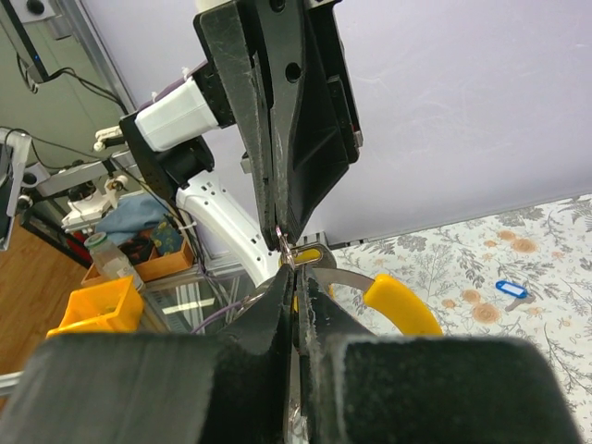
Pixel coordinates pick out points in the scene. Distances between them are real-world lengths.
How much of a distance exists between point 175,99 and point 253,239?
0.214 meters

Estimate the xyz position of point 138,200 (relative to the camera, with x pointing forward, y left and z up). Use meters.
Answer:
(1.040, 0.464, 0.075)

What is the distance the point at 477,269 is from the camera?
2.073 feet

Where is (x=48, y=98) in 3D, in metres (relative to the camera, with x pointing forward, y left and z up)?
(2.146, 1.504, 0.766)

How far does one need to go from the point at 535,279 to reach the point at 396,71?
432 millimetres

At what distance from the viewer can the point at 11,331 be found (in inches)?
66.83

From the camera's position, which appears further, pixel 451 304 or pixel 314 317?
pixel 451 304

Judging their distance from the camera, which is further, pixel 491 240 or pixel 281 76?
pixel 491 240

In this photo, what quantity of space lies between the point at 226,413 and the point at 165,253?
0.925 metres

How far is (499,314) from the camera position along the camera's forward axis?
546 mm

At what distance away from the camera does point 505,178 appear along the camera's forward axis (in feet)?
2.552

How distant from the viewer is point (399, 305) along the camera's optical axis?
163mm

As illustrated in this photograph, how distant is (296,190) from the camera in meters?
0.173

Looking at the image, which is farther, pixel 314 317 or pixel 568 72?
pixel 568 72

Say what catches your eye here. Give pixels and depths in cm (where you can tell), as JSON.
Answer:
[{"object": "blue key", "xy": [511, 289], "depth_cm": 57.6}, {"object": "thin metal band", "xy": [347, 279]}]

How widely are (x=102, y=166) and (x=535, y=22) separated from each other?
84.4cm

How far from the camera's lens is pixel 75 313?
0.766m

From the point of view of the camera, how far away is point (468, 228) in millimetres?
731
